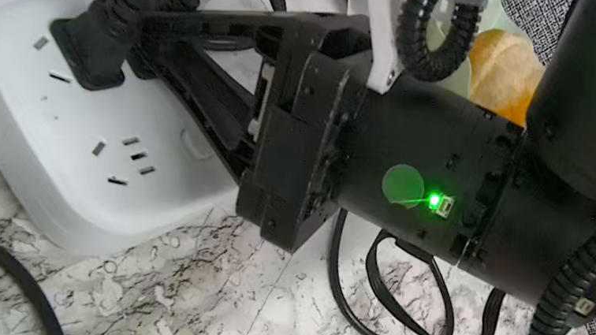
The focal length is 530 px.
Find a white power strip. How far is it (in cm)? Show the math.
Location: (112, 168)
Edges: (3, 173), (144, 80)
Size in pixels = sqrt((144 - 3)^2 + (173 - 80)^2) = 169 px
True size ≈ 6.2 cm
Depth = focal length * true size / size in pixels = 530 * 6.2 / 169 = 19.4 cm
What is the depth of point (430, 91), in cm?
17.9
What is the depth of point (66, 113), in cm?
19.3
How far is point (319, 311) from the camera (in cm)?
30.2
